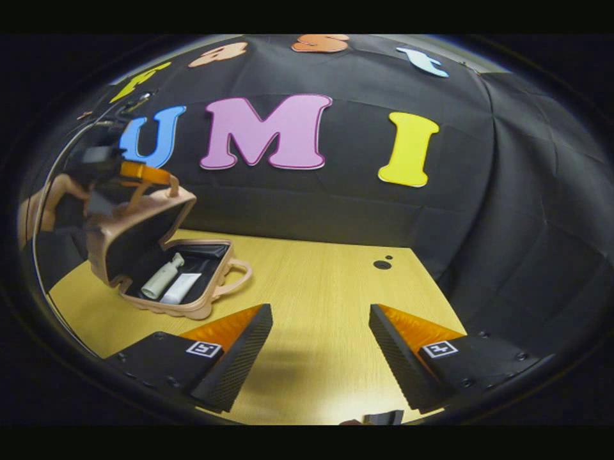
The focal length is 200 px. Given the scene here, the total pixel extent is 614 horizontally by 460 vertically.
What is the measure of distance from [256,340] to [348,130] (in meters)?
0.530

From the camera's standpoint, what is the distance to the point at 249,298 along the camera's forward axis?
0.386m

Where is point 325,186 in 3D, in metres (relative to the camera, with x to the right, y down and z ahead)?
(0.051, -0.141, 0.544)

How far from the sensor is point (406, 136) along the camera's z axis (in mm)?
426

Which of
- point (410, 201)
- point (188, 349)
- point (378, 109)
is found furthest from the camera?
point (410, 201)

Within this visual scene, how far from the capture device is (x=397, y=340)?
80mm

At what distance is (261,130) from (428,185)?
0.529 meters

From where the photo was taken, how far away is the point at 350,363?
233 mm

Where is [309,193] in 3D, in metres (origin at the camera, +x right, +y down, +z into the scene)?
(0.008, -0.120, 0.561)

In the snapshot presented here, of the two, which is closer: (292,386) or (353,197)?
(292,386)

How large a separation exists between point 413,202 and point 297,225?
15.27 inches

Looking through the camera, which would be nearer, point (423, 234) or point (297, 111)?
point (297, 111)

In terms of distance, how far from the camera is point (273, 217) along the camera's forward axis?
2.028ft

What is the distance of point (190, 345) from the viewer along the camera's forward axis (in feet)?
0.207

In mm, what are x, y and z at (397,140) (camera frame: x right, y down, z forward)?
(246, -294, 437)

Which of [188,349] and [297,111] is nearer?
[188,349]

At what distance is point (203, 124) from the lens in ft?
1.391

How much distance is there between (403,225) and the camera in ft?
1.969

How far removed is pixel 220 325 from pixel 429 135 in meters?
0.652

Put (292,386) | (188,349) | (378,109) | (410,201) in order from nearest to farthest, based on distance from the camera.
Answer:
(188,349) < (292,386) < (378,109) < (410,201)

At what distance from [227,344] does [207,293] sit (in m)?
0.301

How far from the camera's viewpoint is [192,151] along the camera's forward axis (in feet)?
1.552

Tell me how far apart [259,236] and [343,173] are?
0.366 m
